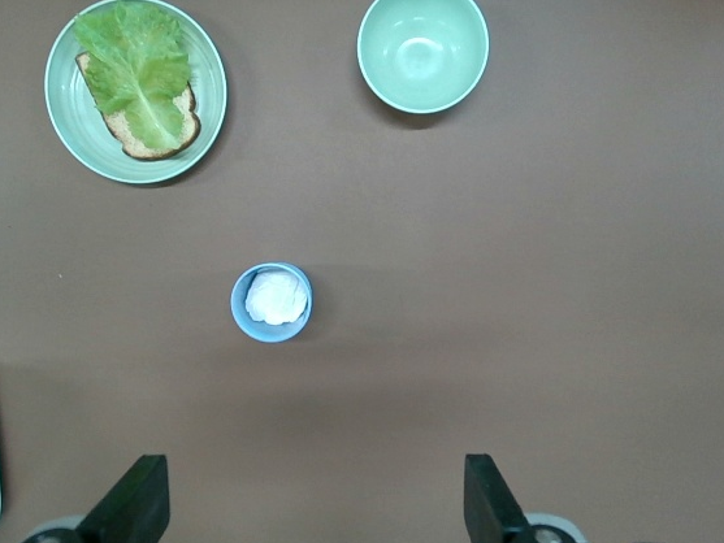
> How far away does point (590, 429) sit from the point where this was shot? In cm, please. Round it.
Approximately 62 cm.
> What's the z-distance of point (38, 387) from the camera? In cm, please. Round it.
Approximately 60 cm.
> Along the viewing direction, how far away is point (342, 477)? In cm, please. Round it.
Approximately 62 cm.
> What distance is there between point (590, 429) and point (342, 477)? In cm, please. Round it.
Approximately 31 cm.
